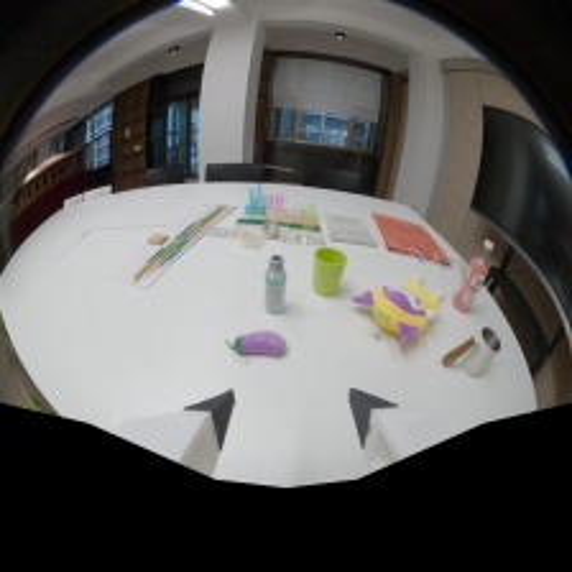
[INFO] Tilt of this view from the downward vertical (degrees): 51
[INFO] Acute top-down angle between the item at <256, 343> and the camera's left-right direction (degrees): 0
